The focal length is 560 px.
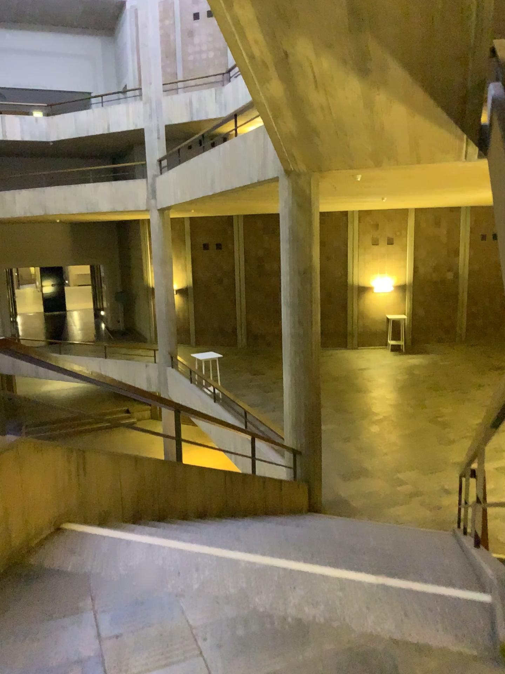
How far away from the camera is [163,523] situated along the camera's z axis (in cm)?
322

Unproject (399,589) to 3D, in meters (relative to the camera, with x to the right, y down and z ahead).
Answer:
(0.57, 1.00, 2.14)

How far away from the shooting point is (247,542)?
2.79 metres

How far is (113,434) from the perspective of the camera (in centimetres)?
331

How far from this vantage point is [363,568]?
2299 millimetres

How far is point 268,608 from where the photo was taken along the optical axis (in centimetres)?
205

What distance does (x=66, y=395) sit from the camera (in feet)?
9.55

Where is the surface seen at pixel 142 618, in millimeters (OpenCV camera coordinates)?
(-392, 1035, 2006)

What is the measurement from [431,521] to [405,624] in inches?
109

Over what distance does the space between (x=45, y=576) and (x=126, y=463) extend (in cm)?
108

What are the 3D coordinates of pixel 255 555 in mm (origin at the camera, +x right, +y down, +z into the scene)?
(16, 973, 2412)

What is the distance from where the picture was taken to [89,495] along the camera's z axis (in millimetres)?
2963

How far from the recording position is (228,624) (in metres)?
1.97

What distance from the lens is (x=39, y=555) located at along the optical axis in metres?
2.44
